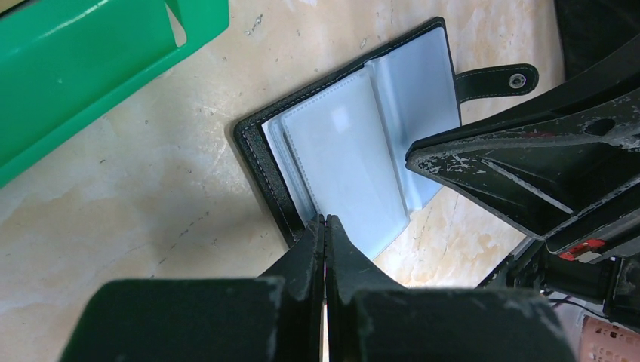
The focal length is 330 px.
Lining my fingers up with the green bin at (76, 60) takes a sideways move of 49 mm to the left.
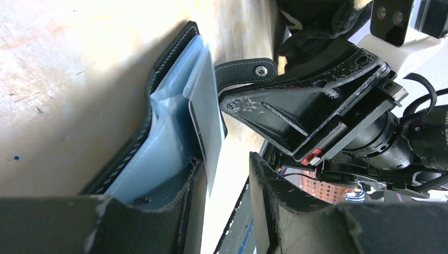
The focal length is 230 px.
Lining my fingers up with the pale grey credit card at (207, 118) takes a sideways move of 12 mm to the left.
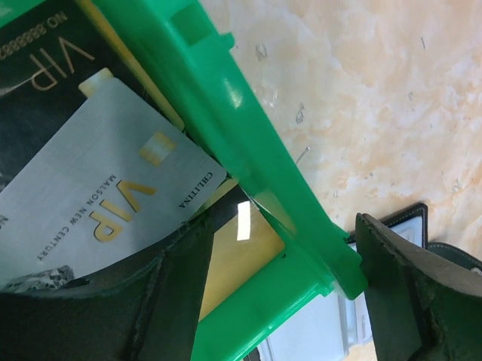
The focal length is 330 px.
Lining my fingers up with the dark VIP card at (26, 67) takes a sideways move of 81 mm to the left.
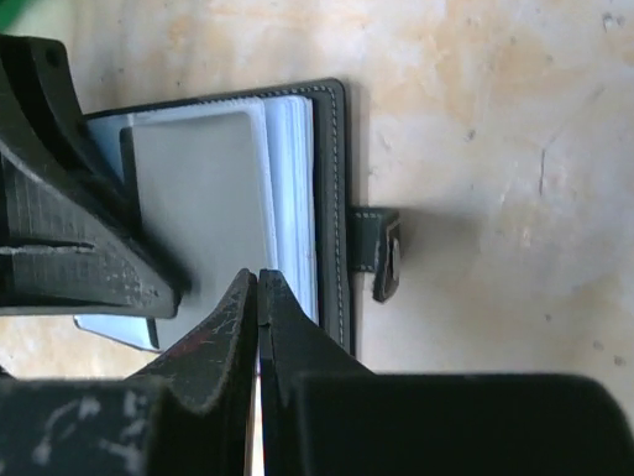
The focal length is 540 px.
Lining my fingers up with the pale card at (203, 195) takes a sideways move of 22 mm to the left.
